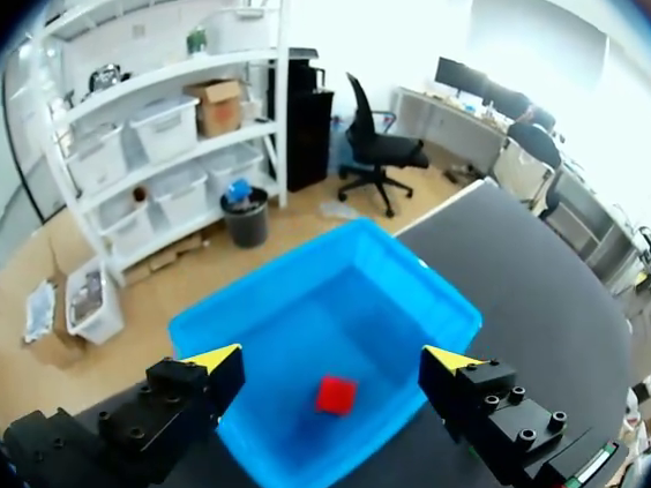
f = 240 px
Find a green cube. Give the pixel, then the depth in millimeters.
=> Not visible.
Depth of the red cube from the viewer in millimeters? Number only.
=> 171
Find the blue plastic box. Give the pixel, then the depth in millimeters.
=> (287, 324), 244 mm
